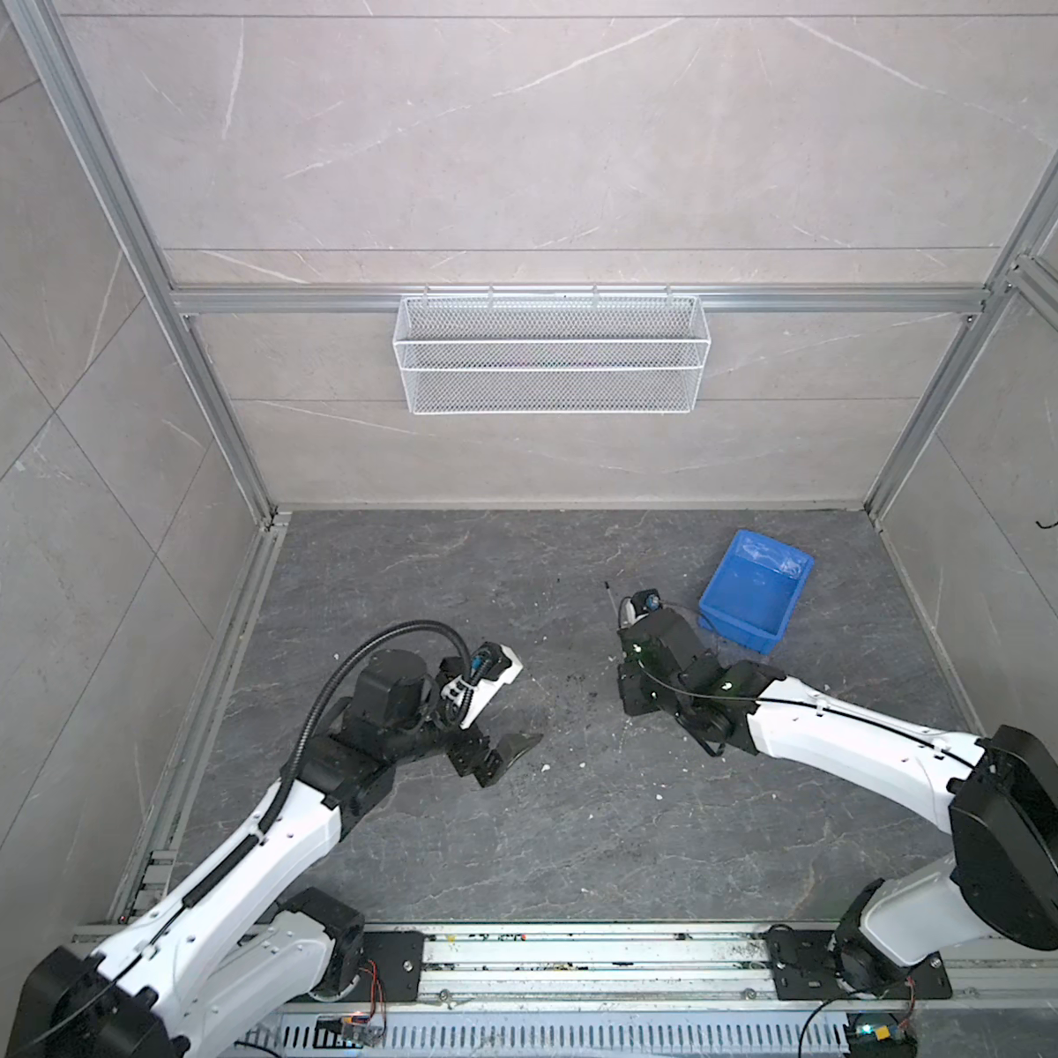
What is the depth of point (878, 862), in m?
0.830
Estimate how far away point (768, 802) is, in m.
0.882
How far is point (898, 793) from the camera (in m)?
0.502
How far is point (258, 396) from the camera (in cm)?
108.4
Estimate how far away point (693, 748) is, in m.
0.926
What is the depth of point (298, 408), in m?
1.106
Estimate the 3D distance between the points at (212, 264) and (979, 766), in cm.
107.2
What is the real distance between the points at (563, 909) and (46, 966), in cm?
54.2
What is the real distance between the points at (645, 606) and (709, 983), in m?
0.441
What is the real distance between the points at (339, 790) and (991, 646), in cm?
96.4
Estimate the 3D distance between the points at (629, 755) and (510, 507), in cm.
54.3
